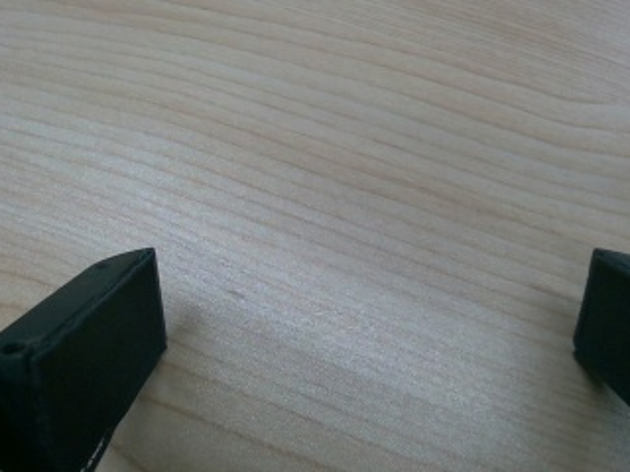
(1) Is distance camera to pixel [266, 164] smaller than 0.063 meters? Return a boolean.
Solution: False
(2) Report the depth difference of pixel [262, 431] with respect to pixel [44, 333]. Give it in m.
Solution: About 0.031 meters.
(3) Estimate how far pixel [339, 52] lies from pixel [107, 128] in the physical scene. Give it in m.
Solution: About 0.075 meters.
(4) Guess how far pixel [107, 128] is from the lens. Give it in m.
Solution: About 0.126 meters.
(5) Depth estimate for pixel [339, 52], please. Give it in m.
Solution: About 0.138 meters.
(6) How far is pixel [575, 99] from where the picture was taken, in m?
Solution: About 0.125 meters.
